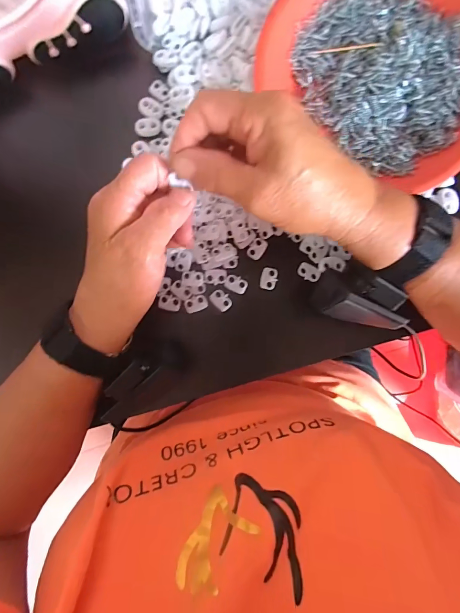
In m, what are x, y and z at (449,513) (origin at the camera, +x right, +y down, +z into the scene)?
(0.113, 0.107, 0.188)

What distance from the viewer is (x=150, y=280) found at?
0.22 m

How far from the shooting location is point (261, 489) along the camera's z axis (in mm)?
211

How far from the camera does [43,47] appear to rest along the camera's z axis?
0.948 feet

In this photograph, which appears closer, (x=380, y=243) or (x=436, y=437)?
(x=380, y=243)

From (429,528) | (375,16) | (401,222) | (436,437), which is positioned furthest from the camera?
(436,437)

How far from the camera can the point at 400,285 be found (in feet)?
0.79

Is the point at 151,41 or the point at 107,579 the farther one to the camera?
the point at 151,41

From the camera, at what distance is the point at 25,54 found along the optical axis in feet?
0.96

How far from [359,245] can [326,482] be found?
0.14m

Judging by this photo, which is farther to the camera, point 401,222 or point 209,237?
point 209,237

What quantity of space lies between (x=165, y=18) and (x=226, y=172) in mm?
193

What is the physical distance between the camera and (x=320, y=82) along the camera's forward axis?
298 mm

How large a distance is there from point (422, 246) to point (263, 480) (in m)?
0.17

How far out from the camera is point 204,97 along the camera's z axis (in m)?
0.20

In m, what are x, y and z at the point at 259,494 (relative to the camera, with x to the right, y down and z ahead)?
(0.017, 0.109, 0.209)

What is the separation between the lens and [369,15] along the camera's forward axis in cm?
29.1

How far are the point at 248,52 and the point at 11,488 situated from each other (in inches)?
15.52

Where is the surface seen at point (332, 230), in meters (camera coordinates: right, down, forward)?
(0.063, -0.047, 0.219)

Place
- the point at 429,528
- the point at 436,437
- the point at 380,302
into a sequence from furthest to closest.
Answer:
the point at 436,437 → the point at 380,302 → the point at 429,528

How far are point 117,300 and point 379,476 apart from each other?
0.621ft

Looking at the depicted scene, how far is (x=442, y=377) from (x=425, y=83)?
451 millimetres

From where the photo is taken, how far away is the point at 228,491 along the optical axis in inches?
8.79
